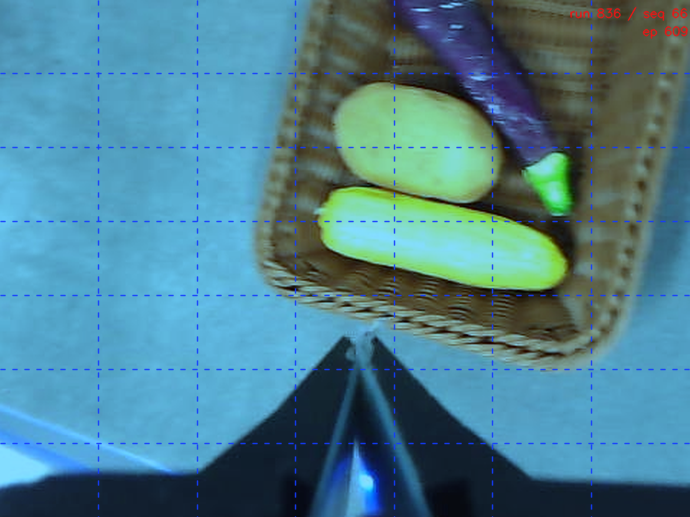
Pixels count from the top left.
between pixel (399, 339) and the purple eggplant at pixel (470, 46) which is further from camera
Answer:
pixel (399, 339)
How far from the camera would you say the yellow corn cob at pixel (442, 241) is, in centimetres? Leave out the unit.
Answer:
33.0
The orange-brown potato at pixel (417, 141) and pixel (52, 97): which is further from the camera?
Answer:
pixel (52, 97)
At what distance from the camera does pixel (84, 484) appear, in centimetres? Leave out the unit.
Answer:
5.8
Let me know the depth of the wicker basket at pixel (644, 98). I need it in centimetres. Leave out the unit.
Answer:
29.6
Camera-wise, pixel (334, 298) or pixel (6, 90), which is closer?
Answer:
pixel (334, 298)
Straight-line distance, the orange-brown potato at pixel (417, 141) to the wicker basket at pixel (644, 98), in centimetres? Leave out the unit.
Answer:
10.7
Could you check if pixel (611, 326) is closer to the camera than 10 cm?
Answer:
No
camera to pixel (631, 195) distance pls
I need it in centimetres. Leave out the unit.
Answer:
28.8
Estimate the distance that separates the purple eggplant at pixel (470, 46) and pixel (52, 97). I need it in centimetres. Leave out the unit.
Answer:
32.1
